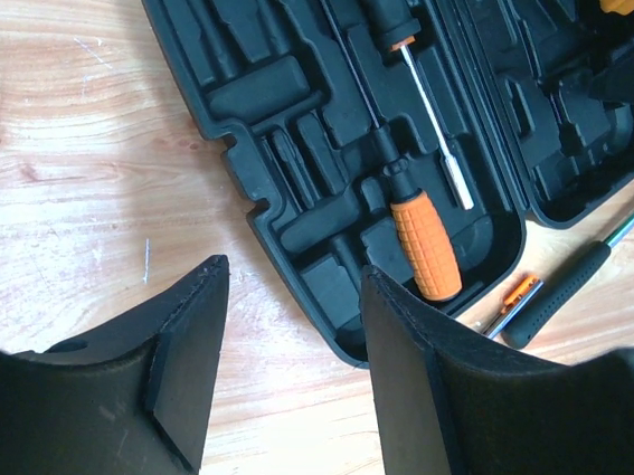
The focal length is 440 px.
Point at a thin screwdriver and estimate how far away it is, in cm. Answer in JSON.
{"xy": [580, 268], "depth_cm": 30.6}
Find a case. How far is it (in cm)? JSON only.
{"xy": [510, 49], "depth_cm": 28.0}
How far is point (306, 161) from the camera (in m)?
0.220
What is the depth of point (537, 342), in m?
0.316
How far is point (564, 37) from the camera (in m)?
0.296
